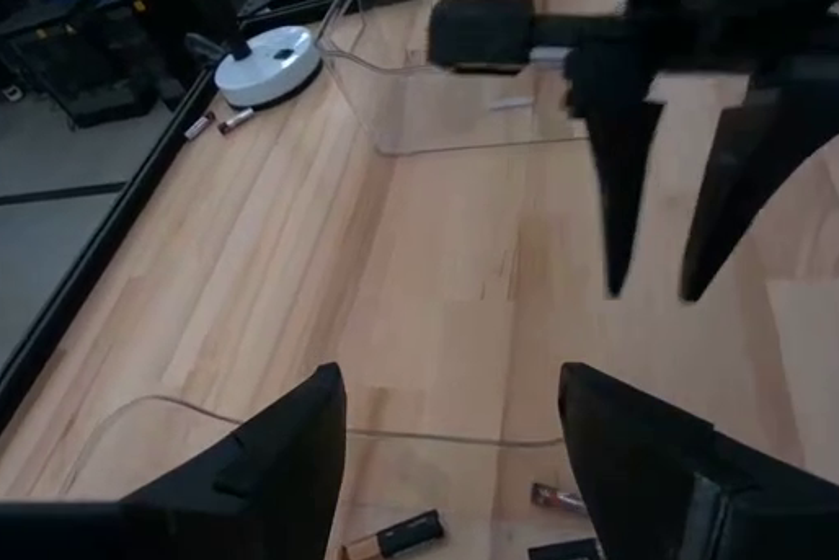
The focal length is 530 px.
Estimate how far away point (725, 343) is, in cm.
28.1
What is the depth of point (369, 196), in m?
0.443
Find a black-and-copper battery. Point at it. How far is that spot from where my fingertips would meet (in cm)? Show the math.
Where the fingertips would meet: at (446, 391), depth ≈ 11.0 cm
Black-and-copper battery: at (413, 533), depth ≈ 25.9 cm
Ahead = object depth - fingertip depth = 25.9 - 11.0 = 14.9 cm
Right of the fingertips ≈ -0.2 cm
Down from the fingertips ≈ 9.6 cm
Distance = √(ahead² + right² + down²) = √(14.9² + (-0.2)² + 9.6²) = 17.7 cm
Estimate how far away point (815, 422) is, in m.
0.247
